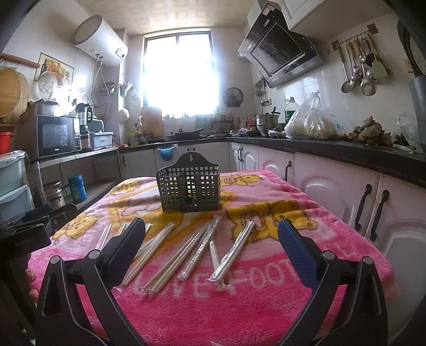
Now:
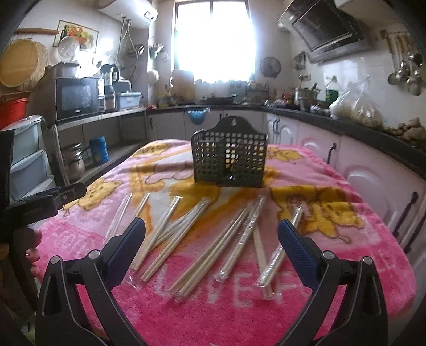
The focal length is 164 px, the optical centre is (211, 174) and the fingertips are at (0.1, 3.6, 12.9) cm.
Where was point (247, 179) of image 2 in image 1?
[205, 204]
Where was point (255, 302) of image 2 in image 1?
[211, 293]
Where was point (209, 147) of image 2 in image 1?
[172, 181]
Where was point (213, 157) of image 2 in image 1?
[176, 189]
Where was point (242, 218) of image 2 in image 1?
[200, 234]
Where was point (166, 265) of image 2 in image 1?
[141, 272]
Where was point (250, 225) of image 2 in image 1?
[206, 239]
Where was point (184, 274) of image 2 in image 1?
[154, 277]
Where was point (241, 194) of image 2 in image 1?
[200, 217]
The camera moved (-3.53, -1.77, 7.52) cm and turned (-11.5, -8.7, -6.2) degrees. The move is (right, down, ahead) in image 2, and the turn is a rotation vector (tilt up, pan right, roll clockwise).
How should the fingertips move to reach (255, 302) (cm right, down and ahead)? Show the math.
Match in image 1: (211, 293)
Lens distortion: too large to triangulate
Estimated depth ≈ 13.8 cm
Right of the camera ≈ 4.9 cm
Down from the camera ≈ 14.4 cm
Offset = (right, down, depth) - fingertips = (4.9, 14.4, 13.8) - (0.1, 3.6, 12.9) = (4.8, 10.8, 0.9) cm
Between the fingers? no
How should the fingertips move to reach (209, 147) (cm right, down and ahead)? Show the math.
Match in image 1: (172, 181)
Lens distortion: too large to triangulate
Estimated depth ≈ 37.6 cm
Right of the camera = (x - centre x) × depth / focal length = (209 - 211) × 37.6 / 164 = -0.5 cm
Down from the camera = (y - centre y) × depth / focal length = (147 - 174) × 37.6 / 164 = -6.2 cm
Offset = (right, down, depth) - fingertips = (-0.5, -6.2, 37.6) - (0.1, 3.6, 12.9) = (-0.6, -9.8, 24.7) cm
Between the fingers? no
